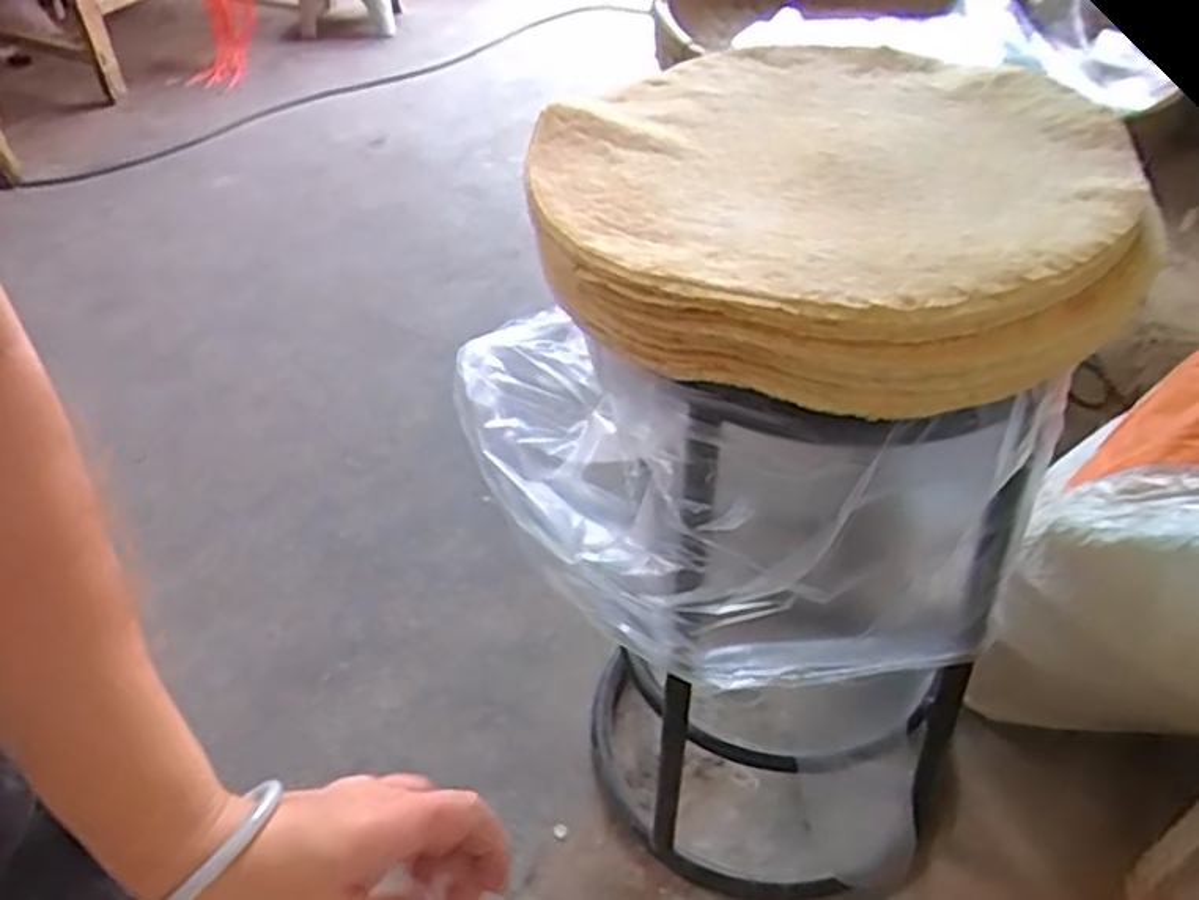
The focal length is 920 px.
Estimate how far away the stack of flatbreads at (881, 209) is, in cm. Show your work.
Edges: (534, 236), (1164, 236)
True size ~ 40.5 cm
Size in pixels = 1164 - 534 = 630 px
Distance = focal length * true size / size in pixels = 920 * 40.5 / 630 = 59.1 cm
